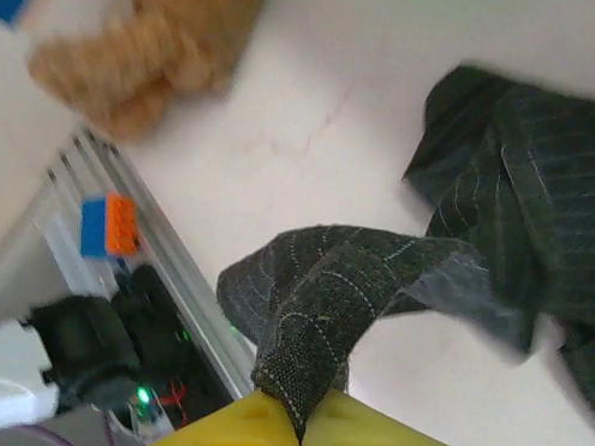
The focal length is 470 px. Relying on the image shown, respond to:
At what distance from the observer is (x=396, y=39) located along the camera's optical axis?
0.409 meters

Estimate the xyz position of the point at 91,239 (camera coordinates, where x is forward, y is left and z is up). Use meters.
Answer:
(0.510, 0.223, -0.019)

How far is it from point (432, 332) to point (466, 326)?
0.026 m

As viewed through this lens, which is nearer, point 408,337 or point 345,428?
point 345,428

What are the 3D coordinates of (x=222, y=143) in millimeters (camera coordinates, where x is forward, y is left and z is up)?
(485, 76, 80)

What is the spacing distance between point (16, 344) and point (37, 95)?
12.51 inches

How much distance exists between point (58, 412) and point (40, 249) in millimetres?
323

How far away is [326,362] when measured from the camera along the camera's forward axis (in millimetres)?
85

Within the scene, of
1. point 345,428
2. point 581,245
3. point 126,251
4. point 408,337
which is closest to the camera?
point 345,428

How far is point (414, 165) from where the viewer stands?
36.2 cm

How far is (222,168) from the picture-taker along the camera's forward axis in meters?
0.480

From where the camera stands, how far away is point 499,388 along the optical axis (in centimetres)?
32.7

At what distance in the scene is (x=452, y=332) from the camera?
0.348m

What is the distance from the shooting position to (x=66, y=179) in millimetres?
599

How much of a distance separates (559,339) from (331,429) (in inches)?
11.80

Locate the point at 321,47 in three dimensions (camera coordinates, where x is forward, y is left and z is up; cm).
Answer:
(44.5, -2.2, 16.3)

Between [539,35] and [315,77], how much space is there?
0.607ft

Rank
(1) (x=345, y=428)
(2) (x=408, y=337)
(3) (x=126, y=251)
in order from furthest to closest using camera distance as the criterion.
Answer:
(3) (x=126, y=251) → (2) (x=408, y=337) → (1) (x=345, y=428)

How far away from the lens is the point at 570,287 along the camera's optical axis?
27.4 cm

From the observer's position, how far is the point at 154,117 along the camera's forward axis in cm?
49.4

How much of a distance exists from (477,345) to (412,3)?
28.6 centimetres
